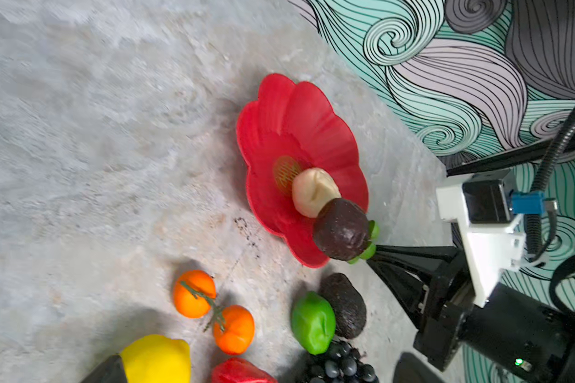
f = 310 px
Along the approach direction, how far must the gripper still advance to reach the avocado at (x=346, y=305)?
23.6 centimeters
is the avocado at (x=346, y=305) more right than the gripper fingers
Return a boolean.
true
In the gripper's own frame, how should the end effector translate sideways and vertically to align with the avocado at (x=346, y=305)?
right 11.6 centimeters, then down 22.0 centimeters
